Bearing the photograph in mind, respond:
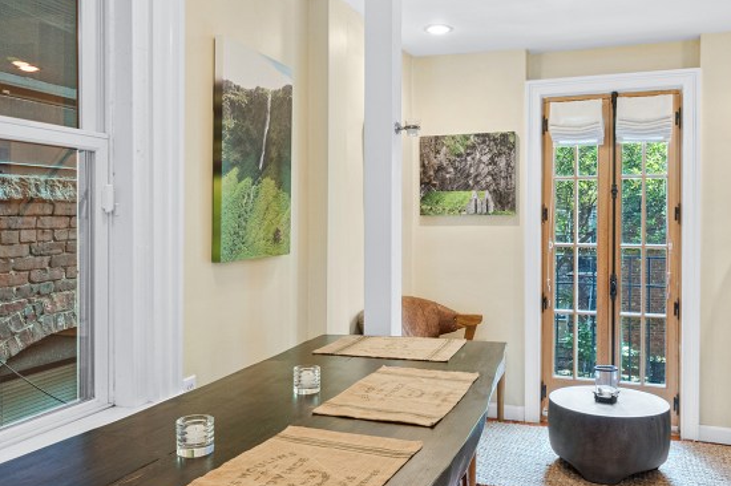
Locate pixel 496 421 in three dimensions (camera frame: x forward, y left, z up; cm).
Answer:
(440, -92, -123)

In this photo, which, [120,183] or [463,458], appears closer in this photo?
[463,458]

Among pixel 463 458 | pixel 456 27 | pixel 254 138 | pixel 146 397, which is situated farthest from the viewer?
pixel 456 27

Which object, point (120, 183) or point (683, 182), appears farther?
point (683, 182)

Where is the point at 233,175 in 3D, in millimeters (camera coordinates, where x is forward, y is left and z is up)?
(2442, 492, 255)

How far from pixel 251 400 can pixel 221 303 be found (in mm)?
900

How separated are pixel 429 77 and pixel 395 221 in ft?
6.70

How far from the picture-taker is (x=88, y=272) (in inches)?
79.3

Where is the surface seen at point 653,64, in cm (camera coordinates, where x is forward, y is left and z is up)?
(414, -193, 120)

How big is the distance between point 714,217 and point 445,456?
136 inches

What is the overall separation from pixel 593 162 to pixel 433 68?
1325 mm

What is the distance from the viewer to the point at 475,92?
177 inches

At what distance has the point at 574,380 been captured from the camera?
446 centimetres

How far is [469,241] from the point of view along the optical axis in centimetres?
452

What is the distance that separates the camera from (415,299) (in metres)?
4.38

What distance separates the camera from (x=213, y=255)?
237 cm

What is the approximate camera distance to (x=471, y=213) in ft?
14.8

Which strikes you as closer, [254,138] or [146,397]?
[146,397]

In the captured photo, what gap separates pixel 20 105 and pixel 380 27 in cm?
160

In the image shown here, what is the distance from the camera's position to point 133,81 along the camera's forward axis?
2.01 meters

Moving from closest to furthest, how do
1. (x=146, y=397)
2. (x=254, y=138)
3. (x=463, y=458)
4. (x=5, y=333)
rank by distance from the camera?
(x=463, y=458)
(x=5, y=333)
(x=146, y=397)
(x=254, y=138)

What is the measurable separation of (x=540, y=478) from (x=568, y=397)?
18.0 inches

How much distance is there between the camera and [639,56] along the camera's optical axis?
4172 millimetres
